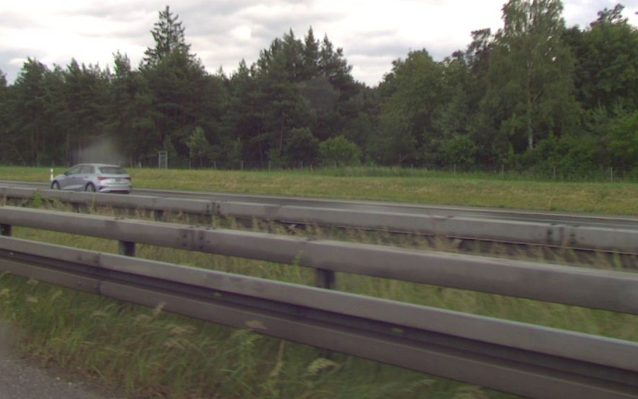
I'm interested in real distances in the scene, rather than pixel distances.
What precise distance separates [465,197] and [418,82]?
29899 millimetres

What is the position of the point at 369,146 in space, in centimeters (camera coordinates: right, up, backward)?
(471, 483, -6484)

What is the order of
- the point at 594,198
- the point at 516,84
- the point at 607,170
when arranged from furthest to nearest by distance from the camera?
the point at 516,84 > the point at 607,170 > the point at 594,198

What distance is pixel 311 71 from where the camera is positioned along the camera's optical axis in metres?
65.7

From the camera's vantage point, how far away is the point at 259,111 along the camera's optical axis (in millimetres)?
70581

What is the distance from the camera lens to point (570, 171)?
4664 cm

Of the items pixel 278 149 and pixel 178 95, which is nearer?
pixel 278 149

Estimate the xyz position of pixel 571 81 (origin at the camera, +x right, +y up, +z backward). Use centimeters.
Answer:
(1893, 862, -5227)

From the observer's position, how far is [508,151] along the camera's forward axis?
52.2 m

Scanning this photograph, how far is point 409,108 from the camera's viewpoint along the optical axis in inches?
2654

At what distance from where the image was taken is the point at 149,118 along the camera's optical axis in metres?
76.2

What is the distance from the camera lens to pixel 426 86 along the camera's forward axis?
218 ft

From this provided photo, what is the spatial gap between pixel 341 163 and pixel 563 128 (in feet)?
59.1

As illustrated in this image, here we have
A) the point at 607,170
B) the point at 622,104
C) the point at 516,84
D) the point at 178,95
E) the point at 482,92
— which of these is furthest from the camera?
the point at 178,95

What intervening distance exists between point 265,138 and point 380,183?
77.8 feet

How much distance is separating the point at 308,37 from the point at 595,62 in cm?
2737

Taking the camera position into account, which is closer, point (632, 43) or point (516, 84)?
point (516, 84)

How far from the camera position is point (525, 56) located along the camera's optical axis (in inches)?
1996

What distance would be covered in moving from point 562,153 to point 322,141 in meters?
28.9

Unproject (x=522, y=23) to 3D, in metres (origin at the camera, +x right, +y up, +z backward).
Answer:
(15.17, 12.85, -51.47)

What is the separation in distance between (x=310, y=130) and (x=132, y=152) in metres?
24.3

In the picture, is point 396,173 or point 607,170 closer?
point 607,170

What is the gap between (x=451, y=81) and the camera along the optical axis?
64052 mm
